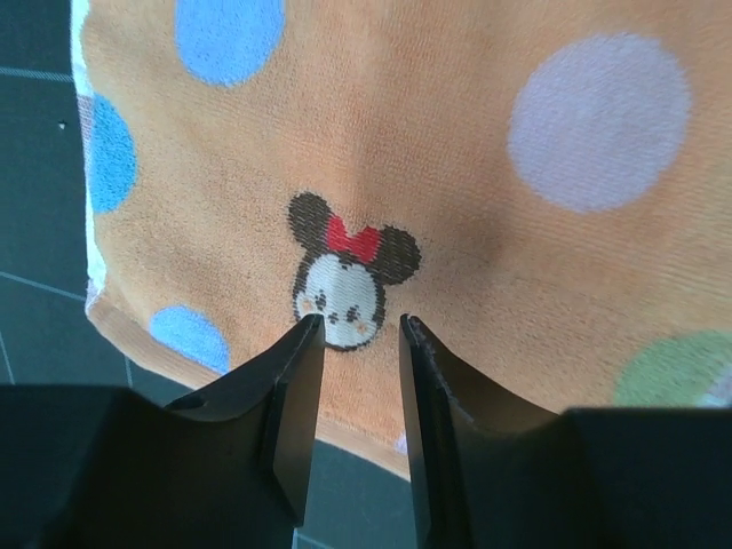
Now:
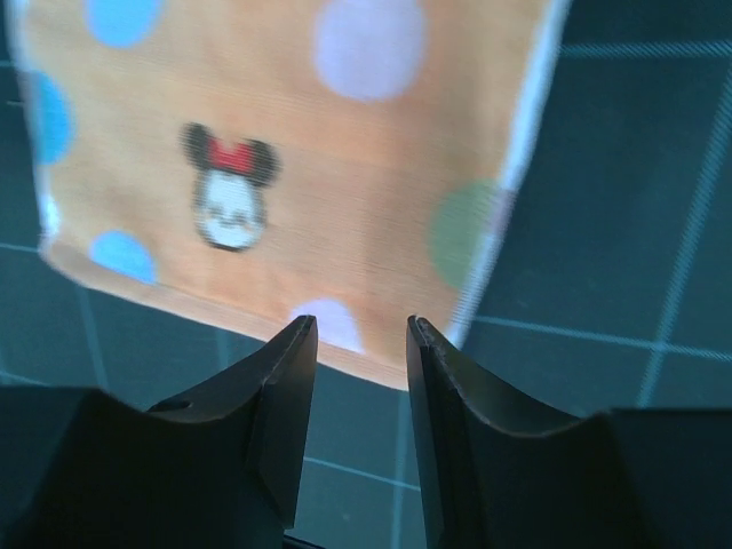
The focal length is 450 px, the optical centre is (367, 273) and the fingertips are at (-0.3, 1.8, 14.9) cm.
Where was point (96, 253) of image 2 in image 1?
[155, 328]
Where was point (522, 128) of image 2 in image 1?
out of view
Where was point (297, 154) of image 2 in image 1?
[449, 254]
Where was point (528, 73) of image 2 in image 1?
out of view
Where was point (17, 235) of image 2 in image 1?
[50, 274]
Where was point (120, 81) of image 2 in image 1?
[210, 125]
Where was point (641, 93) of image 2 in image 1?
out of view
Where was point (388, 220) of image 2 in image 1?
[563, 353]
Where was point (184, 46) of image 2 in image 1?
[308, 92]
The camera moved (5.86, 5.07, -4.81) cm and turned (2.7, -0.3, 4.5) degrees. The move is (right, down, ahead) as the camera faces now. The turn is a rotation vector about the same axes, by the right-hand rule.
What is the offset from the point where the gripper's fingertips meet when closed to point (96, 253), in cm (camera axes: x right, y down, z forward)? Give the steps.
In image 1: (155, 328)
Lens distortion: small
Corrected for the turn = (155, 328) rotated by (-2.7, 0.3, -4.5) degrees = (162, 366)
Shift in y = 366 - 253 = 113 px
Pixels from centre = 366 - 273 = 93 px
Depth = (focal length * move down - pixels from centre * move ahead) / shift = (450 * 5.07 - 93 * (-4.81)) / 113 = (2281.5 - (-447.33)) / 113 = 2728.83 / 113 = 24.1 cm
Right of the camera ~ -14.7 cm
Down from the camera ~ -1.1 cm
Offset = (right, down, depth) - fingertips = (-14.7, -1.1, 24.1) - (-0.3, 1.8, 14.9) = (-14.4, -2.9, 9.2) cm
Between the fingers? no
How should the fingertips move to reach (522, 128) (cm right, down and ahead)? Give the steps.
In image 1: out of view, so can't triangulate
Depth by eye ~ 16.5 cm
Right of the camera = (x - centre x) * depth / focal length = (522 - 367) * 16.5 / 450 = 5.7 cm
Down from the camera = (y - centre y) * depth / focal length = (128 - 273) * 16.5 / 450 = -5.3 cm
Offset = (right, down, depth) - fingertips = (5.7, -5.3, 16.5) - (-0.3, 1.8, 14.9) = (6.0, -7.1, 1.6) cm
Between the fingers? no
